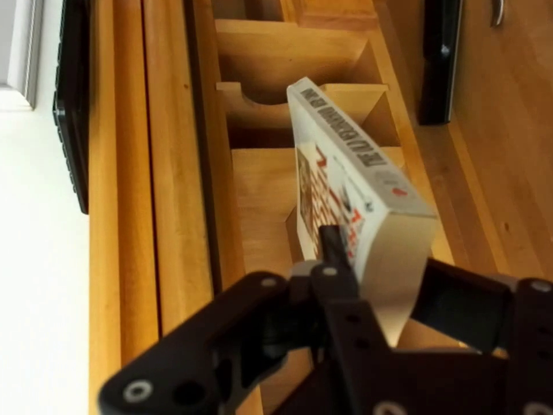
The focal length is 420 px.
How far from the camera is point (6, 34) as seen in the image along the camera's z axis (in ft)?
1.846

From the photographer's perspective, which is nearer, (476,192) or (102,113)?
(102,113)

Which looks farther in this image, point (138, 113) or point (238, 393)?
point (138, 113)

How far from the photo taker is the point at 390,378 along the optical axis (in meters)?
0.076

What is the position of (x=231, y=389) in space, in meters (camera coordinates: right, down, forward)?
(-0.011, 0.044, 0.101)

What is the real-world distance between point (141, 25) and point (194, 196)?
0.530ft

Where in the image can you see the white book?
[339, 167]

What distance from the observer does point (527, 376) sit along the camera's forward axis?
76 mm

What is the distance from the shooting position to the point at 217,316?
10.4cm

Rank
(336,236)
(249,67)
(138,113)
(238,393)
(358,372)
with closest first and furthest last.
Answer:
(358,372)
(238,393)
(336,236)
(138,113)
(249,67)

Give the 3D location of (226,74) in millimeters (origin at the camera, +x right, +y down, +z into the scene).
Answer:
(-53, -140, 446)

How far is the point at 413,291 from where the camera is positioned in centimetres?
12.9

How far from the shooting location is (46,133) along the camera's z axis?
0.551 metres

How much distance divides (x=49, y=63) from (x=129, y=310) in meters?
0.463

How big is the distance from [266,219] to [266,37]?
0.611ft

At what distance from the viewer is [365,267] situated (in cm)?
12.7

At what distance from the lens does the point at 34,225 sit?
0.505m

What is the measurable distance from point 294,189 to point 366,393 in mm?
337
